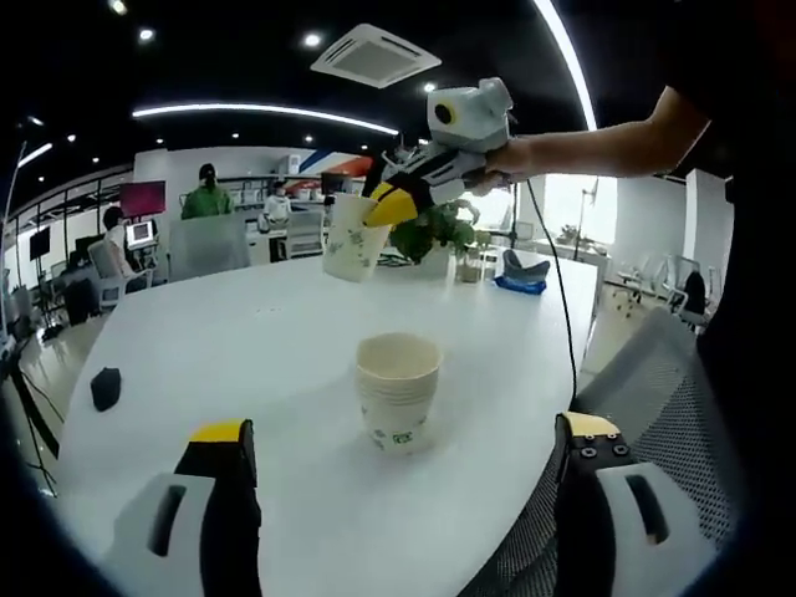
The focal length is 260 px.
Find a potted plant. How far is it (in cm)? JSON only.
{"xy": [434, 230], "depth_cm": 82.7}
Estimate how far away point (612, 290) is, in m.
3.895
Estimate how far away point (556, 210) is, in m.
4.599
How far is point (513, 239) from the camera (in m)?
2.160
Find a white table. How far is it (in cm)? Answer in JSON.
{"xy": [225, 336], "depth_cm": 42.7}
